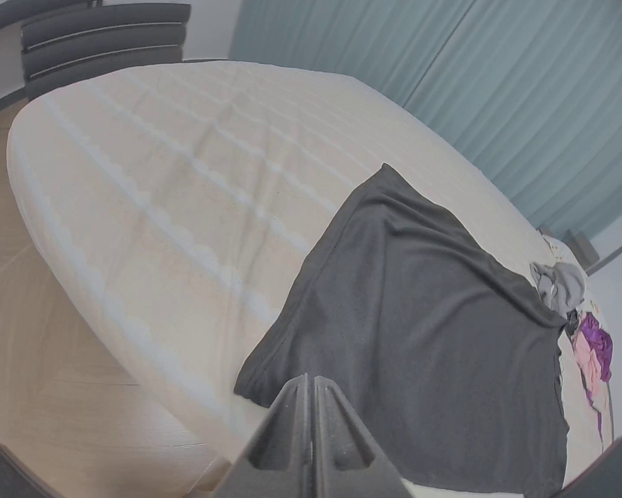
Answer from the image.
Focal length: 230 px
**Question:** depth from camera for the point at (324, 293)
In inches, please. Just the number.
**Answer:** 7.7

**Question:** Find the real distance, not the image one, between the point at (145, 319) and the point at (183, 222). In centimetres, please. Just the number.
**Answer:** 8.8

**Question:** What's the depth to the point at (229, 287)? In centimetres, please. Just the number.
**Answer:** 16.8

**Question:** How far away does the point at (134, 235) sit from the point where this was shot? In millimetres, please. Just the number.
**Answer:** 158

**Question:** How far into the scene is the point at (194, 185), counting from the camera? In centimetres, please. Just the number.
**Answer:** 21.2

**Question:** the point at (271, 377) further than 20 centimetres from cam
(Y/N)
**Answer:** N

